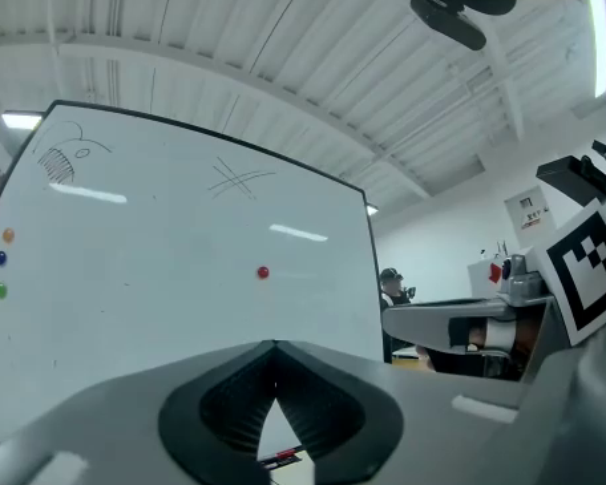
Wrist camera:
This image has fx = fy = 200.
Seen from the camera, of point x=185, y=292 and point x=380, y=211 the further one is point x=380, y=211.
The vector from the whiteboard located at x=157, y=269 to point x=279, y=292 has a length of 11.8 inches.
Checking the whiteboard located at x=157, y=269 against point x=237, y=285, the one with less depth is the whiteboard located at x=157, y=269.
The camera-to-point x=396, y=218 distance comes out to 156.3 inches.
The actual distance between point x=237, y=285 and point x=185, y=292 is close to 4.7 inches.
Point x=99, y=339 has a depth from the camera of 9.3 inches.
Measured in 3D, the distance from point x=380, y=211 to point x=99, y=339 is 179.0 inches.
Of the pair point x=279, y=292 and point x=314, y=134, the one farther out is point x=314, y=134.
